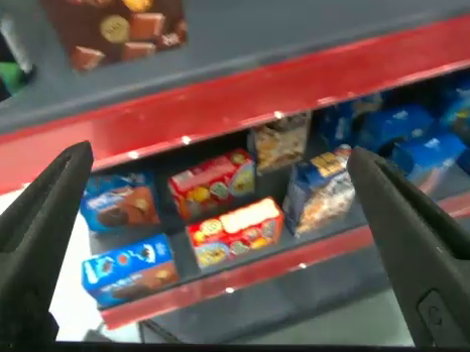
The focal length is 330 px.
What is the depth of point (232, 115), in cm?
24.6
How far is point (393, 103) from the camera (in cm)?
60.3
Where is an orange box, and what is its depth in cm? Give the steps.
Location: (244, 230)
Edges: (193, 248), (282, 216)
Apparent size = √((282 − 193)² + (248 − 216)²) = 95 px
True size ≈ 15.4 cm
Depth = focal length × true size / apparent size = 330 × 15.4 / 95 = 53.5 cm
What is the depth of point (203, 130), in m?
0.25
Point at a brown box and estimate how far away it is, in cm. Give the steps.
Location: (118, 24)
Edges: (55, 29), (186, 29)
Apparent size = 186 − 55 = 131 px
True size ≈ 9.1 cm
Depth = focal length × true size / apparent size = 330 × 9.1 / 131 = 22.9 cm
